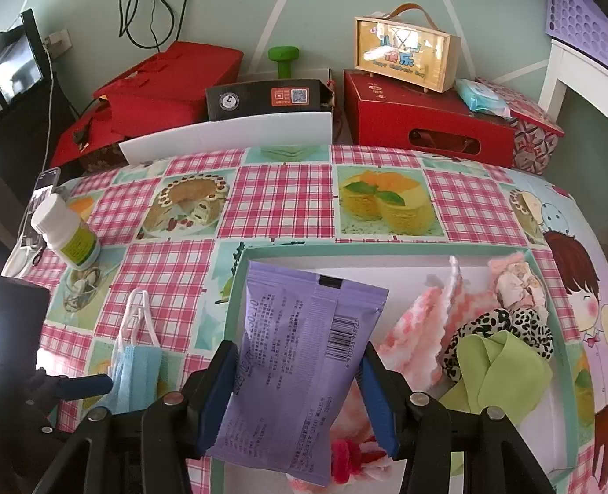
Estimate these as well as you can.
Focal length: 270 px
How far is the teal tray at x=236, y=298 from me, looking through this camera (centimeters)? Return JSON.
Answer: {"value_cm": 20.5}
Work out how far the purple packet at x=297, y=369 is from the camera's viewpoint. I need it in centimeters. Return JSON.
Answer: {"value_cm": 9.9}
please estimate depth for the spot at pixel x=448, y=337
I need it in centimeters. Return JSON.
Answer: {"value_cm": 17.3}
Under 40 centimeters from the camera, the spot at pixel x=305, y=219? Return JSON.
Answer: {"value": true}
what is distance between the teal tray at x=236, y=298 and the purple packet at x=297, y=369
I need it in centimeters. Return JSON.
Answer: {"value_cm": 11.8}
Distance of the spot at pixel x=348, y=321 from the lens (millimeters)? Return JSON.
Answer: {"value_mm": 103}
